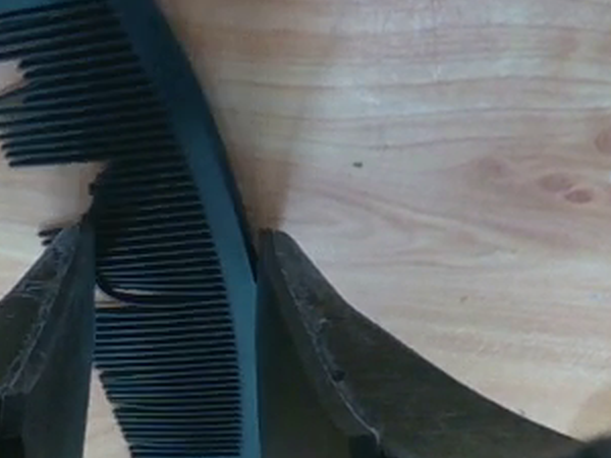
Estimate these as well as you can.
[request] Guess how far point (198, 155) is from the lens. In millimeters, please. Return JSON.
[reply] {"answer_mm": 138}
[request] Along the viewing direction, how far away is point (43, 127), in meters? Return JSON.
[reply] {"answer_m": 0.134}
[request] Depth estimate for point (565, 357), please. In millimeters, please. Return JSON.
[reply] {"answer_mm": 180}
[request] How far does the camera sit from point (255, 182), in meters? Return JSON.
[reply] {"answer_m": 0.146}
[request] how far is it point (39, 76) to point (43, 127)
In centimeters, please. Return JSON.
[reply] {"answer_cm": 0.9}
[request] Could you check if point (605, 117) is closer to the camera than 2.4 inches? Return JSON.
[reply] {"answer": false}
